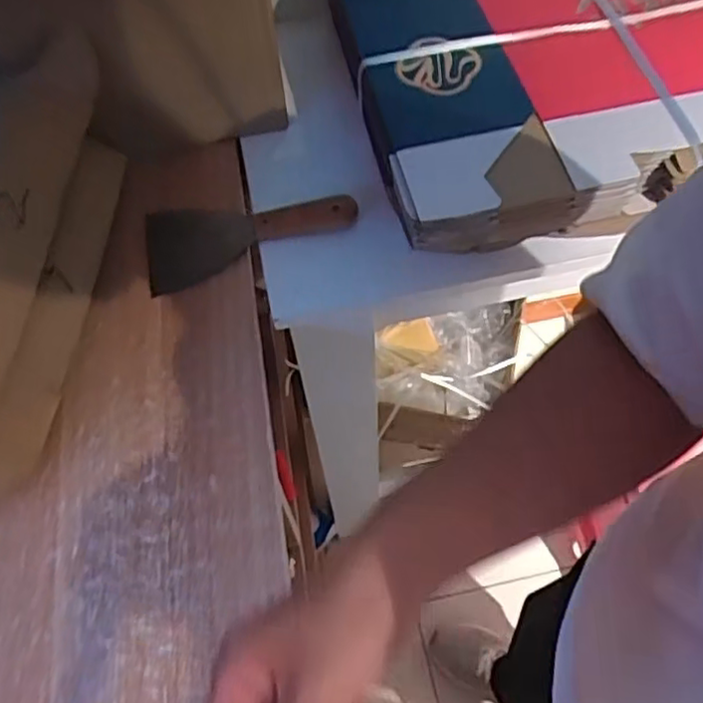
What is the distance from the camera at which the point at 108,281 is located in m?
0.598

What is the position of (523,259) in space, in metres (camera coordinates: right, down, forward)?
(0.149, -0.080, 0.589)

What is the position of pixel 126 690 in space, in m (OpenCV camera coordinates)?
(-0.146, 0.220, 0.440)

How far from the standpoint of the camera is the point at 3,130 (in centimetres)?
59.8

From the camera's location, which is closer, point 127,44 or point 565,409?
point 565,409

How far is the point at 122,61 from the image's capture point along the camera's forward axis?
567 millimetres

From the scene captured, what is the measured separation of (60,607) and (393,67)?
1.606 ft

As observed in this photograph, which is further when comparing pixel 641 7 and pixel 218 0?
pixel 641 7

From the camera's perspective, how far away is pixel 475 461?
337 millimetres

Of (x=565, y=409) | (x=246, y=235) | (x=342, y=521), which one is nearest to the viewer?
(x=565, y=409)

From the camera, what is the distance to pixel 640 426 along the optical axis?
335mm

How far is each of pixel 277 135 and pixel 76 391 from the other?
320mm

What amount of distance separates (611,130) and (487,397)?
0.531m

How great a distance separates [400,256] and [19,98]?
352mm

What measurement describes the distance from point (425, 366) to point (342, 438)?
7.64 inches

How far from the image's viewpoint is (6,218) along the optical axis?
0.487 m

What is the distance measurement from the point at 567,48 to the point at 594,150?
4.21 inches

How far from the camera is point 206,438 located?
0.522 metres

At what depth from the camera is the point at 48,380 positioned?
1.669 feet

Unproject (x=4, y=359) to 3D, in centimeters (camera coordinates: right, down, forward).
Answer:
(-24.3, 0.6, 47.5)

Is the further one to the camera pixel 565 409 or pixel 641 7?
pixel 641 7

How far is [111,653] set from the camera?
1.481 feet

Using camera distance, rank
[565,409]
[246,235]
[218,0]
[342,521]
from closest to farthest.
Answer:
[565,409]
[218,0]
[246,235]
[342,521]
